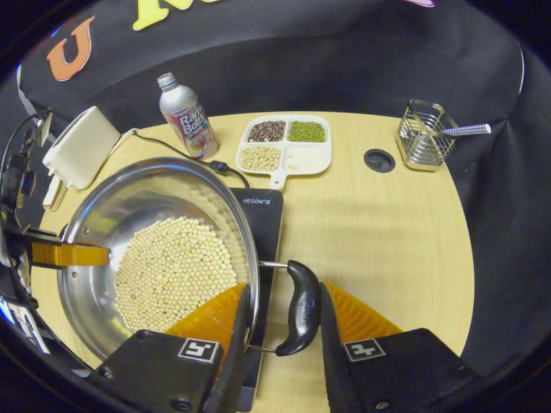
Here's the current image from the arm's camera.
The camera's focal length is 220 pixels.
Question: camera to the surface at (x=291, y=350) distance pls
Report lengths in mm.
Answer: approximately 109 millimetres

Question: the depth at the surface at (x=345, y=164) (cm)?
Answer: approximately 31.6 centimetres

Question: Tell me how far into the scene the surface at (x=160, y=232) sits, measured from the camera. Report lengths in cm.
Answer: approximately 23.4 centimetres

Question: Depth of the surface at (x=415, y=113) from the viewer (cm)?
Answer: approximately 23.0 centimetres

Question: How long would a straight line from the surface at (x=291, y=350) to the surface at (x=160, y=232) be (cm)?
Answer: approximately 20.9 centimetres

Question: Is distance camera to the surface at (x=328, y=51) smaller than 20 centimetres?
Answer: no

